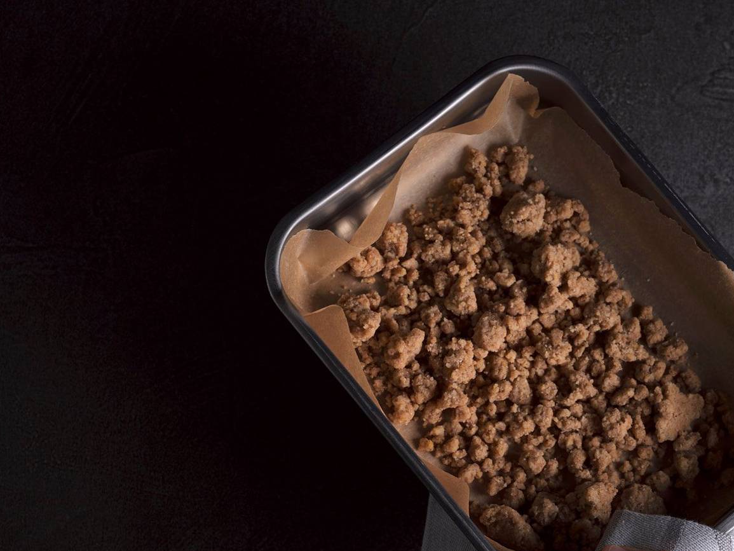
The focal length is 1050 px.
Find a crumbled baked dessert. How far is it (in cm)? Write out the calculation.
Location: (533, 364)
Opposite edges: (408, 210), (654, 511)
Size in pixels = sqrt((654 - 408)^2 + (511 - 210)^2) = 389 px
Real size ≈ 20.2 cm
Depth = focal length * real size / size in pixels = 1050 * 20.2 / 389 = 54.5 cm
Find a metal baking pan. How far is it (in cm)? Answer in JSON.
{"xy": [382, 168], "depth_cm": 53.7}
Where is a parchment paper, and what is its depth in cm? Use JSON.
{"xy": [641, 265], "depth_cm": 56.5}
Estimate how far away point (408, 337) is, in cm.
53.3
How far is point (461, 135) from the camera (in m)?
0.552
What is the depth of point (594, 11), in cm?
64.2
